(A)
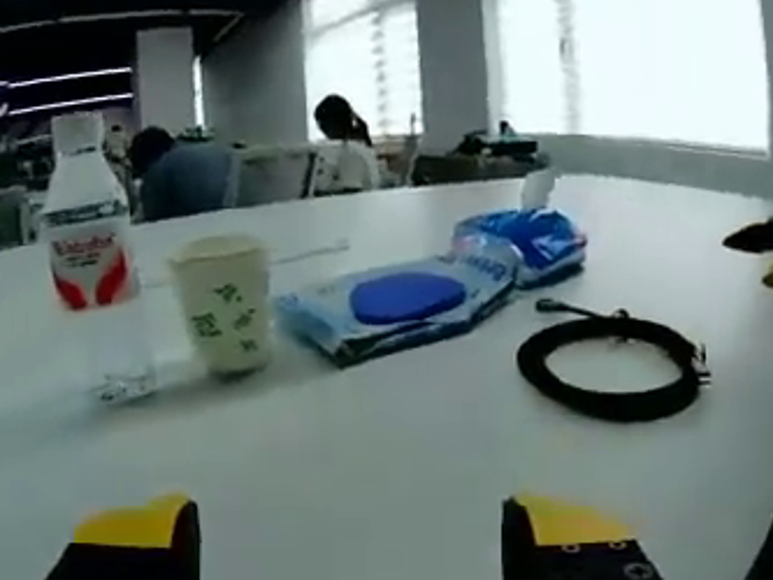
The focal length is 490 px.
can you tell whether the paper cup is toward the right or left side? left
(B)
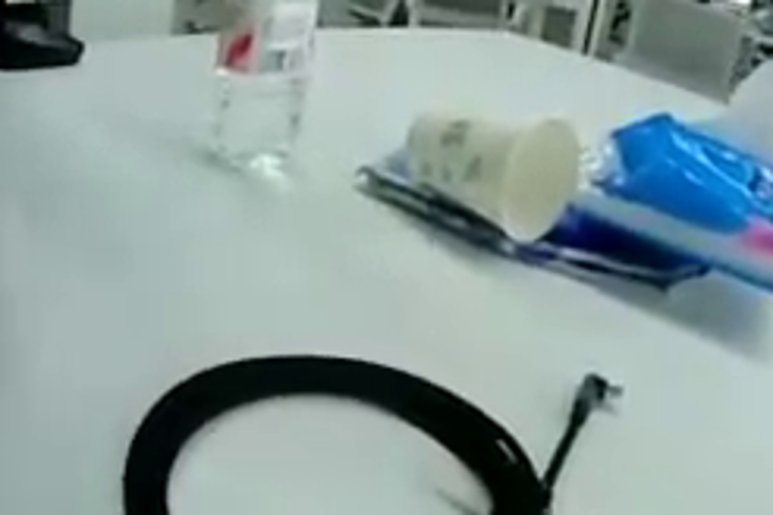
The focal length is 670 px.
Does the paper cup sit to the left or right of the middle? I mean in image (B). right
